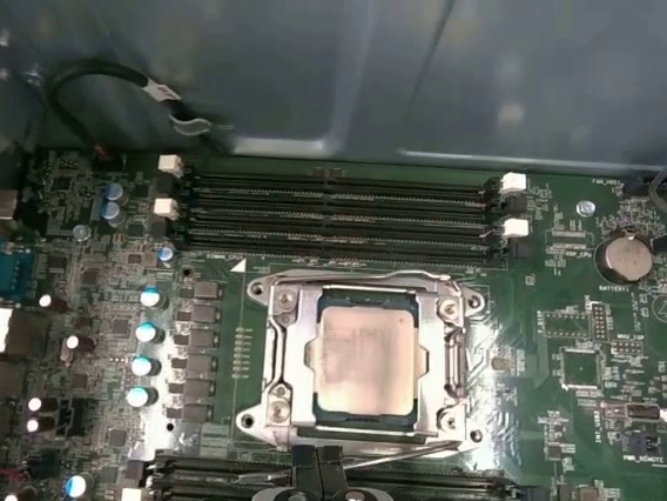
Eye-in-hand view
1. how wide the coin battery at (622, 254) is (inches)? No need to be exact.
1 in
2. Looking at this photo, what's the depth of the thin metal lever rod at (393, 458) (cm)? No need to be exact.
19 cm
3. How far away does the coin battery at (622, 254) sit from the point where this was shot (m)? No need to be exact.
0.20 m
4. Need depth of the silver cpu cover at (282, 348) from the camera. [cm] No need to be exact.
19 cm
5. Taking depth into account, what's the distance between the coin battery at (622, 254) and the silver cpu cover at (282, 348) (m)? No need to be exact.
0.15 m
